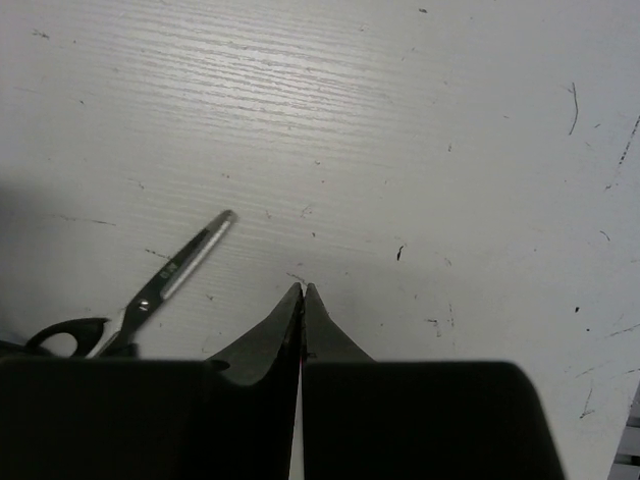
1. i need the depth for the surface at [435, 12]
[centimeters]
The depth is 21.3 centimeters.
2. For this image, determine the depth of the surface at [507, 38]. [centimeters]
Around 21.8 centimeters.
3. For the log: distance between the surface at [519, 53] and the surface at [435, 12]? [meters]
That's roughly 0.052 meters.
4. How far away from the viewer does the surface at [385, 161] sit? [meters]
It's about 0.223 meters away.
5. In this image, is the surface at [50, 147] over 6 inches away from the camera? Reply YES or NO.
YES
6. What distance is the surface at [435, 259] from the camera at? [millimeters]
The surface at [435, 259] sits about 234 millimeters away.
